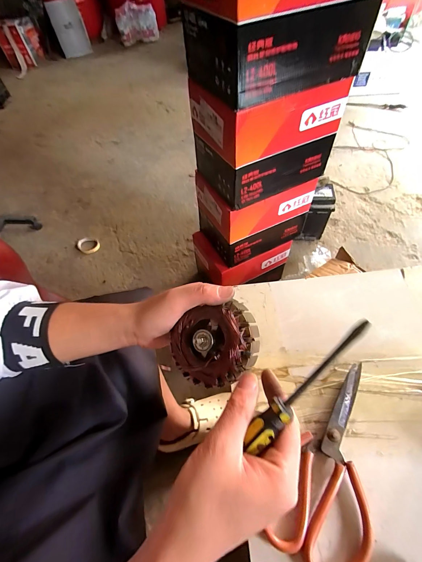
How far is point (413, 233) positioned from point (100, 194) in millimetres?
1355

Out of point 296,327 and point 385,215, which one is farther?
point 385,215

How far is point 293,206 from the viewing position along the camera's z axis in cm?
67.2

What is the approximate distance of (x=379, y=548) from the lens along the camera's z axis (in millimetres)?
255

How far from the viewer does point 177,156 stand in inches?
57.48

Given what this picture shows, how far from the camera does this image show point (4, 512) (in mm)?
321

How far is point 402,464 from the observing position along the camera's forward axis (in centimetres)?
28.7

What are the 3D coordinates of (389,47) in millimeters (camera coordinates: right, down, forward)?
(1007, -1316, 1517)

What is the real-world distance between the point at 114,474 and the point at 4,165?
1.932 meters

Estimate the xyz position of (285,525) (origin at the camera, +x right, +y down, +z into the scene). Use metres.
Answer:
(0.074, 0.241, 0.265)

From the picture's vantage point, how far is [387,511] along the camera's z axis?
0.271 m

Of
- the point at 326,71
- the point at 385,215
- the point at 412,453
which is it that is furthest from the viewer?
the point at 385,215

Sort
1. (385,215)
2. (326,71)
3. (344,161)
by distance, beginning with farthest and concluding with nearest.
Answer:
(344,161) → (385,215) → (326,71)

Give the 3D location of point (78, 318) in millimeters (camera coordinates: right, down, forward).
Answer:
(-140, 39, 286)

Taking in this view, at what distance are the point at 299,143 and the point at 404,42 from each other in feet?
5.733

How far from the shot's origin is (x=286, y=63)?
0.393 meters

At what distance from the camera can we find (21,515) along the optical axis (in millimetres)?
326

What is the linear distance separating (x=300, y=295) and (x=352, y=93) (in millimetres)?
1731

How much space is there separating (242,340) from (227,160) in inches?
15.12

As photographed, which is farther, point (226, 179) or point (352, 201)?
point (352, 201)

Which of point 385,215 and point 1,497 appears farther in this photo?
point 385,215

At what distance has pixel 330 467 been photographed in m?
0.288

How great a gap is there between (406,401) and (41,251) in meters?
1.299
